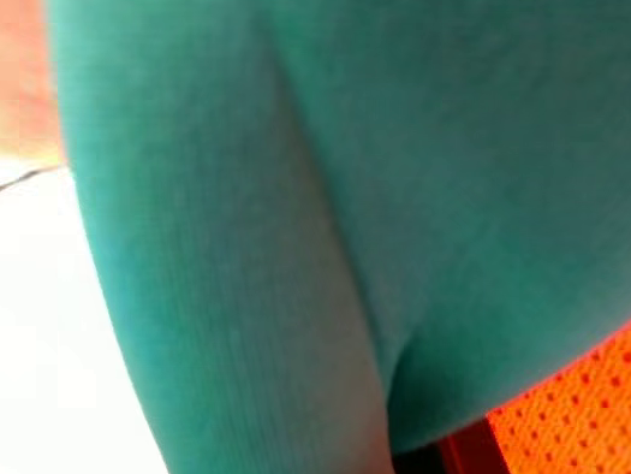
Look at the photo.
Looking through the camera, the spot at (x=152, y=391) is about 54 mm away.
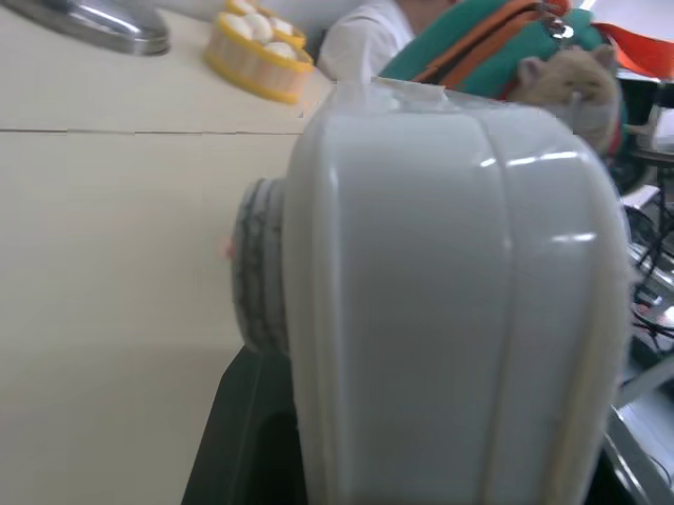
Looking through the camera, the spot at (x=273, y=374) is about 65 mm away.
